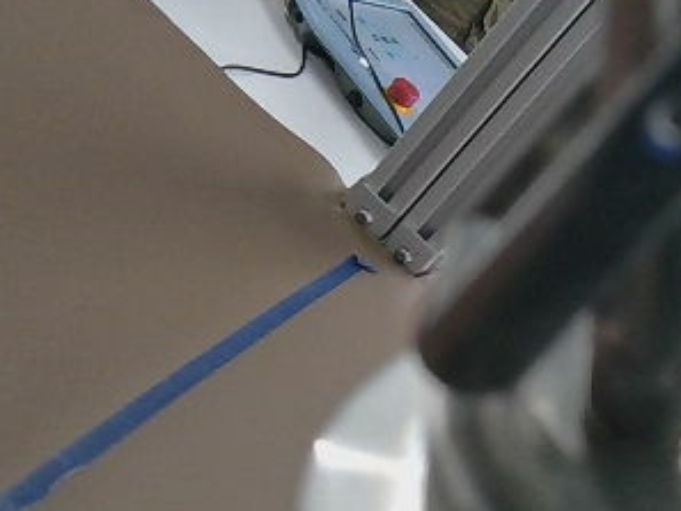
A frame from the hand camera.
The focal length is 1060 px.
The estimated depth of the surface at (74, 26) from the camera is 621 millimeters.
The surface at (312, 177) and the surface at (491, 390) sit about 554 millimeters from each other.
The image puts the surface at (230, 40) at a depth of 962 millimeters.
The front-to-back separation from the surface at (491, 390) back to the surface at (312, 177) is 550 millimeters.
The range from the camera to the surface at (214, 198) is 581 millimeters.
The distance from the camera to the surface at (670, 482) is 103 millimeters.
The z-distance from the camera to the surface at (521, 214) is 97 millimeters.
